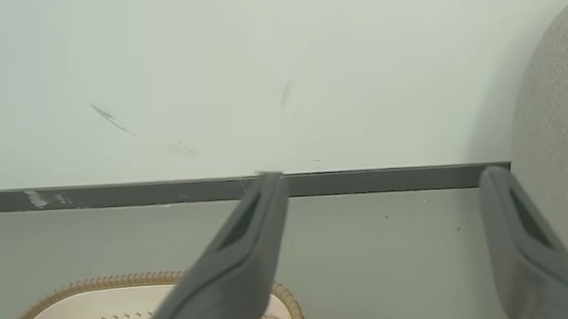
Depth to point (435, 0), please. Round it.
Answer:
49 centimetres
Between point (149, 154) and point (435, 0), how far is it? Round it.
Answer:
45 centimetres
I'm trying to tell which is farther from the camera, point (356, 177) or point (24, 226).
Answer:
point (24, 226)
